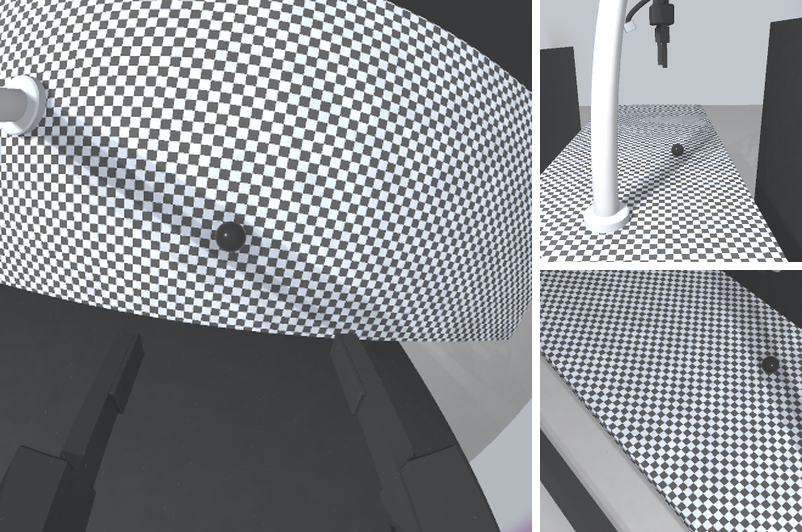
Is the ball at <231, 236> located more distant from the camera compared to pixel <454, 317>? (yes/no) no
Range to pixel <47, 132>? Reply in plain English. From where the picture was taken, pixel <47, 132> is about 28.9cm away.
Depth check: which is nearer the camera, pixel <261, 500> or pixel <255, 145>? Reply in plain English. Checking pixel <261, 500> against pixel <255, 145>, the one with less depth is pixel <255, 145>.
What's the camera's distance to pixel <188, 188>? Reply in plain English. In camera coordinates, pixel <188, 188> has a depth of 35.0cm.
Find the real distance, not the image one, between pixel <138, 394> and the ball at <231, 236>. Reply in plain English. Taking depth into account, pixel <138, 394> and the ball at <231, 236> are 56.3cm apart.
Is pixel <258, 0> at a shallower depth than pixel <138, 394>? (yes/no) yes
